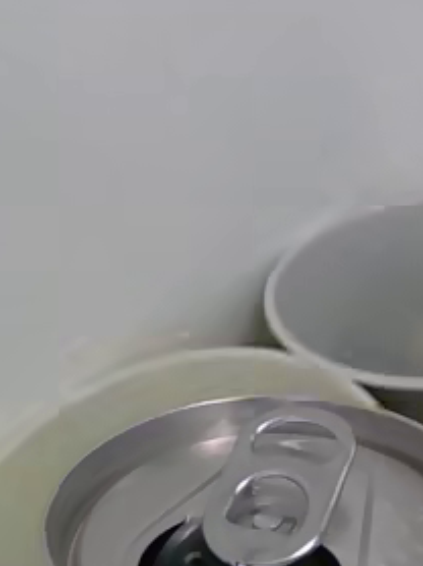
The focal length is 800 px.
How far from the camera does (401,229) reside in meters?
0.54

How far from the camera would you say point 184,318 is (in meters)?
0.47

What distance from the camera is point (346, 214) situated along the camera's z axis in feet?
1.75

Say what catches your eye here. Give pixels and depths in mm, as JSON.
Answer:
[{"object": "light green bin", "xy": [13, 501], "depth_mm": 406}]

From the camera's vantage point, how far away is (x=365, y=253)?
53.8 cm

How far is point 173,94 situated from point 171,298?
112 mm

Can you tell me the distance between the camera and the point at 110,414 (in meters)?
0.44

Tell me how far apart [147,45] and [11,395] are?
0.19 meters

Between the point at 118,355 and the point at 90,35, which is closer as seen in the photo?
the point at 90,35

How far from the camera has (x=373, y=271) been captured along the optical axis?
0.54 meters

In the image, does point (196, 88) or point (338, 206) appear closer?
point (196, 88)

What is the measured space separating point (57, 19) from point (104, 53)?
0.03 m

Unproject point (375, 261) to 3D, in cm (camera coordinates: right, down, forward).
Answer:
(11.2, -1.4, 54.1)

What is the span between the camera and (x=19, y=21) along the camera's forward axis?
365mm

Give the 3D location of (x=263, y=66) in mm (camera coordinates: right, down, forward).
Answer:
(30, -121, 455)

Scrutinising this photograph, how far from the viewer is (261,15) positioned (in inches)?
17.52

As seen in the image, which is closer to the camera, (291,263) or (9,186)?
(9,186)

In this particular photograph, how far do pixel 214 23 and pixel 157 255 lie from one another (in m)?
0.12
